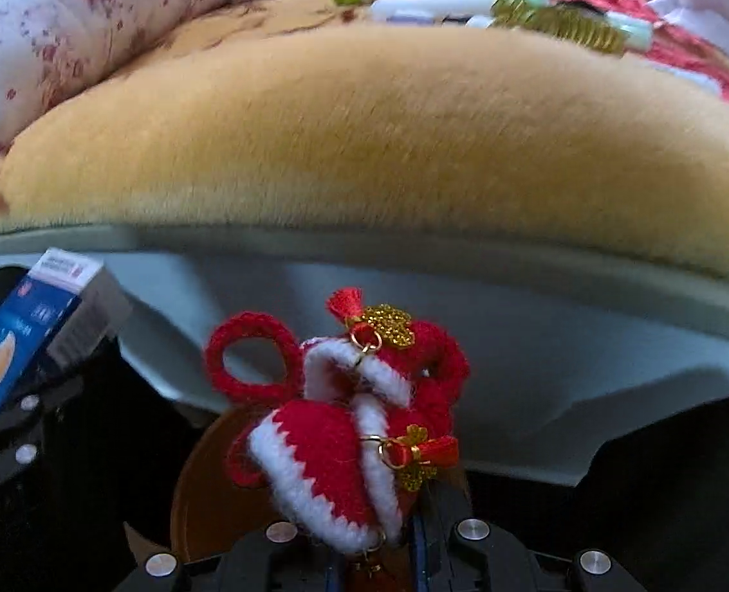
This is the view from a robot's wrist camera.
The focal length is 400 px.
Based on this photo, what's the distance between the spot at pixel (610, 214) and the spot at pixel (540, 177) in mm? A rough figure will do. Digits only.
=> 28
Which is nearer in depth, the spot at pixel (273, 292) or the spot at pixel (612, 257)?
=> spot at pixel (612, 257)
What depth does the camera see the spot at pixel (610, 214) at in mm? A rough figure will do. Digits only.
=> 113
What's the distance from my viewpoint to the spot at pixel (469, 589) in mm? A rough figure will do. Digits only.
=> 56
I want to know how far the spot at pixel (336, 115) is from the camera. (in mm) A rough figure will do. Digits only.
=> 131
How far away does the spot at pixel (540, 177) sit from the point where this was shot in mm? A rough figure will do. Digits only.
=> 116
